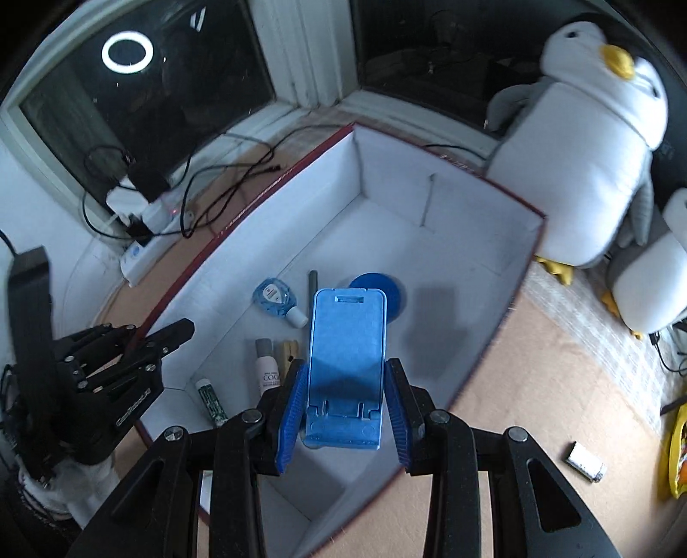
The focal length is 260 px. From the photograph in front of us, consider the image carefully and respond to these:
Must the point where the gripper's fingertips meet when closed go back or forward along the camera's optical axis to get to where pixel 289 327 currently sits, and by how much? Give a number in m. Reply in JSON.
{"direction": "forward", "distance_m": 0.117}

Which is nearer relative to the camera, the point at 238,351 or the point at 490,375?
the point at 490,375

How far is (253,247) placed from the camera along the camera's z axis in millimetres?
212

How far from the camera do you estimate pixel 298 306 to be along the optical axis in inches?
9.98

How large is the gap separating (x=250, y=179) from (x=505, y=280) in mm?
345

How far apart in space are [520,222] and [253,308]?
258mm

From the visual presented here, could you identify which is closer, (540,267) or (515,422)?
(515,422)

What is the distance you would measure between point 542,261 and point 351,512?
12.02 inches

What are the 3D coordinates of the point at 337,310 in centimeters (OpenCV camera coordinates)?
(-0.4, 0.6, 12.0)

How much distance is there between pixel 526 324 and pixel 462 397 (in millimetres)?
102

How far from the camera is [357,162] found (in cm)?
24.9

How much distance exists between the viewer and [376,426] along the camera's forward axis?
10.2 cm

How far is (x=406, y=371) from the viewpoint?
0.220 metres

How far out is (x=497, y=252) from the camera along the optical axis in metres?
0.219

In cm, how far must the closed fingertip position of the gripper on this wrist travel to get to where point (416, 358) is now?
11.4

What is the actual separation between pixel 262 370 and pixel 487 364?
204mm

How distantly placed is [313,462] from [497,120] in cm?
38.4

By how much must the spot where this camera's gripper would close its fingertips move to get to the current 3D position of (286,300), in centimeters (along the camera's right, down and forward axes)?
(-5.5, -3.4, 11.1)

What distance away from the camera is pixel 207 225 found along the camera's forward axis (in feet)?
1.032

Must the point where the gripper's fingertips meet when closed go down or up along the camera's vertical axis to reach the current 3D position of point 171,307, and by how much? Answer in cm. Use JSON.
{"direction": "up", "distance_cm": 3.0}

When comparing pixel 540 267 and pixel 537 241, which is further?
pixel 540 267

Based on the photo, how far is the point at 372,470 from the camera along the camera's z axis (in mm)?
186

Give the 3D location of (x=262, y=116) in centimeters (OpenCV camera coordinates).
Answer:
(-14.8, -32.5, 37.7)

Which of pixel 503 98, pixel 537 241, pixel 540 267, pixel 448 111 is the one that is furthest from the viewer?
pixel 448 111

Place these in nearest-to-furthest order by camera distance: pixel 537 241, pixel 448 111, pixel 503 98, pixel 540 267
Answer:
pixel 537 241 → pixel 503 98 → pixel 540 267 → pixel 448 111

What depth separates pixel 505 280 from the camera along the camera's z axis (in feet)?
0.633

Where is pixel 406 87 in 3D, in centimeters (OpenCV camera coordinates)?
(10.3, -35.3, 33.3)
